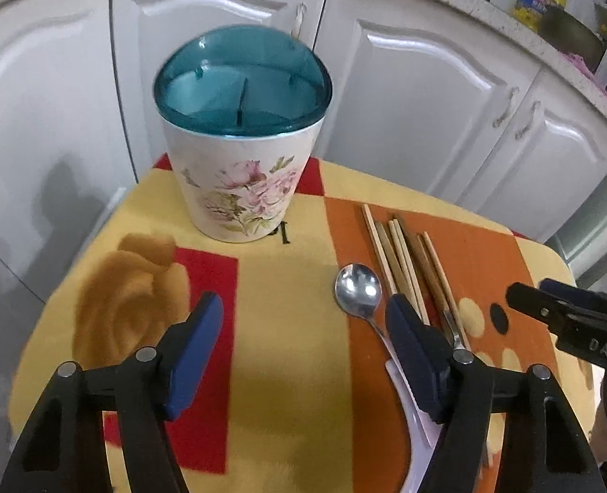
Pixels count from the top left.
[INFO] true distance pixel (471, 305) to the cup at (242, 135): 24 cm
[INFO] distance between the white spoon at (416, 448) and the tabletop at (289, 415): 9 cm
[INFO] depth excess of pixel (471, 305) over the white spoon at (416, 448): 9 cm
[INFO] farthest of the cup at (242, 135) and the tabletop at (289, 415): the tabletop
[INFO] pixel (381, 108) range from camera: 52 cm
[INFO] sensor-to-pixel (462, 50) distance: 38 cm
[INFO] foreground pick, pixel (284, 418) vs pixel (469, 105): pixel (284, 418)
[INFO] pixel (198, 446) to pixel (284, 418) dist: 6 cm
